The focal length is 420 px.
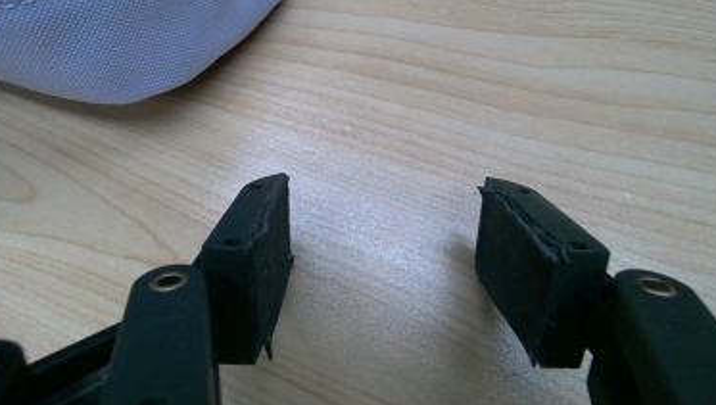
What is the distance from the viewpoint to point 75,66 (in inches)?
4.07

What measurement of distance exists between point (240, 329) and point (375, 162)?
6.8 centimetres

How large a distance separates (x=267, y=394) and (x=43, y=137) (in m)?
0.105

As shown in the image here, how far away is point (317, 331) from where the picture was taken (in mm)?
101

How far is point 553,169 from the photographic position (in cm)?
12.5

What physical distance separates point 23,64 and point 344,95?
8.6 centimetres

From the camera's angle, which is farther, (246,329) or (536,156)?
(536,156)

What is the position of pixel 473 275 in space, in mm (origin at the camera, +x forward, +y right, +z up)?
(109, 30, -19)

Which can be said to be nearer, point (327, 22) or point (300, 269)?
point (300, 269)

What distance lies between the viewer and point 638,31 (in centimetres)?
15.5

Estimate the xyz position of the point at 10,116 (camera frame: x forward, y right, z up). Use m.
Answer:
(0.130, -0.111, 0.028)

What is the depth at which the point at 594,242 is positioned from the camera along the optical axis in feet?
0.221

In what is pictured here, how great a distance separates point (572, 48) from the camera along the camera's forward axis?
15.0 cm

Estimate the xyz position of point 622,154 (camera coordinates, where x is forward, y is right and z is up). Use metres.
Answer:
(0.128, 0.081, 0.015)

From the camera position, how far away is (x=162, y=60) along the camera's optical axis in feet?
0.375

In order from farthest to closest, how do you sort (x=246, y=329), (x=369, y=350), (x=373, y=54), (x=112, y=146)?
(x=373, y=54)
(x=112, y=146)
(x=369, y=350)
(x=246, y=329)

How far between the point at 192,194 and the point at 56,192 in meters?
0.039

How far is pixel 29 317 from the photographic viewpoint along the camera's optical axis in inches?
3.94

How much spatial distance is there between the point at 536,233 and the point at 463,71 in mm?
87

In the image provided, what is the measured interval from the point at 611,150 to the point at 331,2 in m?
0.112

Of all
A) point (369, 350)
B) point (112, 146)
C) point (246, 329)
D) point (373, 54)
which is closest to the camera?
point (246, 329)

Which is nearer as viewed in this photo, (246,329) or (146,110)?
(246,329)

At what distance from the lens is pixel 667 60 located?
0.148m
